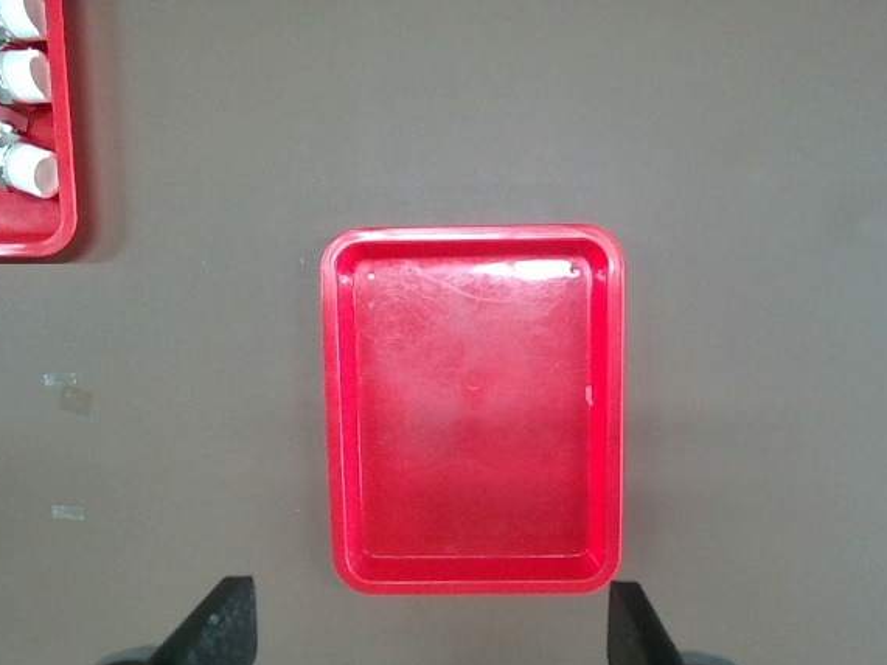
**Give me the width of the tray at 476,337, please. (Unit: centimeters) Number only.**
26.6

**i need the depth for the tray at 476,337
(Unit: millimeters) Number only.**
559

